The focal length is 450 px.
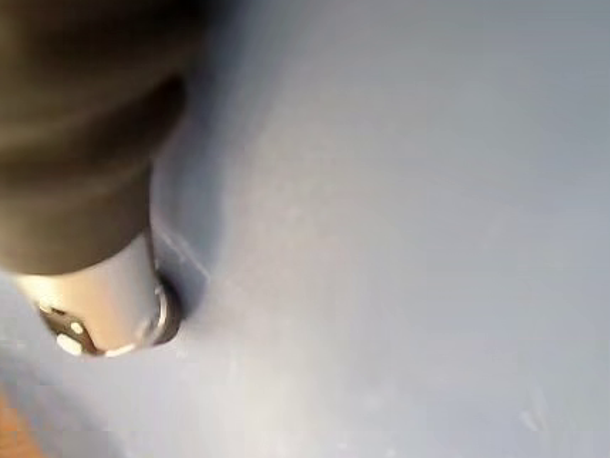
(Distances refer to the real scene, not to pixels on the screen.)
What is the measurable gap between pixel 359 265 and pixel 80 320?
58mm

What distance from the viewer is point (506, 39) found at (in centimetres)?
6.9

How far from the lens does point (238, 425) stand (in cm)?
11.9

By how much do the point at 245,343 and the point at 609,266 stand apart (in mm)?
70

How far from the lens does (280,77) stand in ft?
0.26

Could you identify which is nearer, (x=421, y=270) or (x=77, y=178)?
(x=77, y=178)

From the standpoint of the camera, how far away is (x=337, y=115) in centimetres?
7.9

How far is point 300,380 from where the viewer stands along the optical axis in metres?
0.10

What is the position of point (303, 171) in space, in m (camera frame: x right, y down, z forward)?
(0.000, -0.011, 0.085)

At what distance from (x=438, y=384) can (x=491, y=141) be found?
4.8 centimetres

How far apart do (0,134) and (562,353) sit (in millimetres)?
93

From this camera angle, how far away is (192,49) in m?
0.07

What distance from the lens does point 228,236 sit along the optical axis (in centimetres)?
9.7

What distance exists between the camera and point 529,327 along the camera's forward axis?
84 mm

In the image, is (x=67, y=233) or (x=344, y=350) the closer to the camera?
(x=67, y=233)

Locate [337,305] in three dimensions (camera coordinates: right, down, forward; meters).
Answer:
(0.006, 0.016, 0.094)

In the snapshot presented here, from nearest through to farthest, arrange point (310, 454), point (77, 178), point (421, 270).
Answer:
point (77, 178) < point (421, 270) < point (310, 454)

